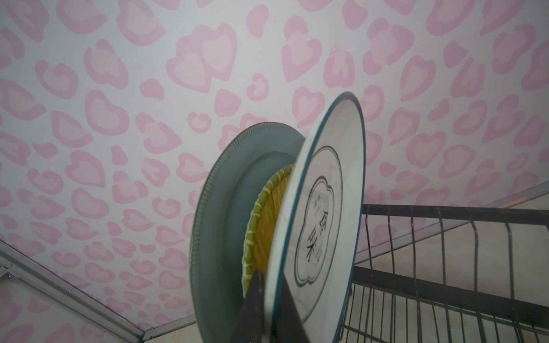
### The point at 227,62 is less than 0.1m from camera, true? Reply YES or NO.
NO

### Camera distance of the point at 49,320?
Its depth is about 46.4cm.

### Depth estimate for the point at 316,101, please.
The point at 316,101 sits about 33.1cm away.

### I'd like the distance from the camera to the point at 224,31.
Looks like 28.6cm.

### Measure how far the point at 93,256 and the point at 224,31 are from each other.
55.6cm or so.

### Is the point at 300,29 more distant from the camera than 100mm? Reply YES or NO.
YES

